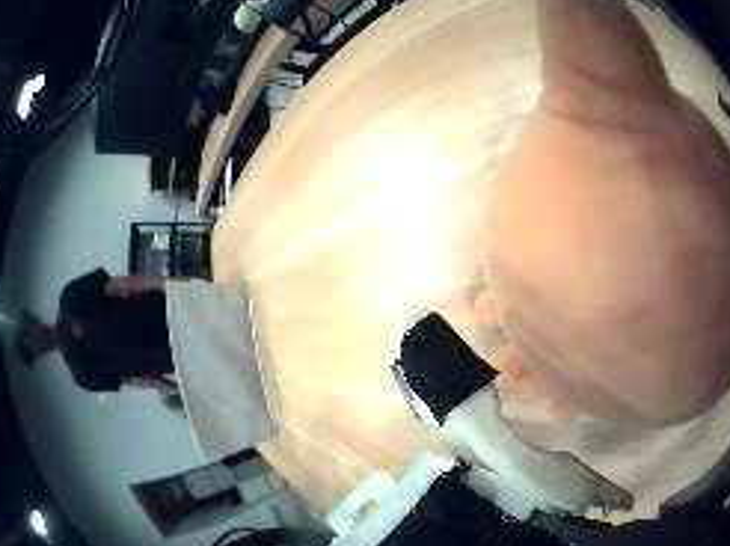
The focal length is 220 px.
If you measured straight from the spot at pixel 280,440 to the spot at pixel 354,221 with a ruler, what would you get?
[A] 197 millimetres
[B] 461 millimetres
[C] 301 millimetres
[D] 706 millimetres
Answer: [B]
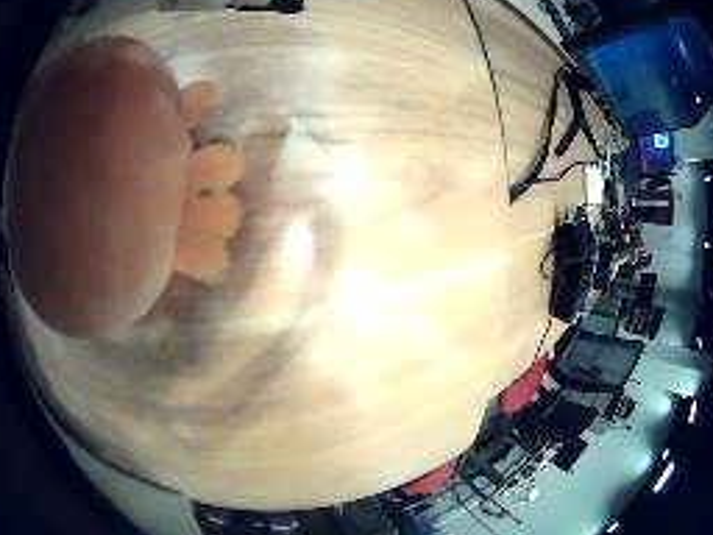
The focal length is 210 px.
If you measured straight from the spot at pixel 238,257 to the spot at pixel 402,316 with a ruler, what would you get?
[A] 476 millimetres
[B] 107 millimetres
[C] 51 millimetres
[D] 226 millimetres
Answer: [B]
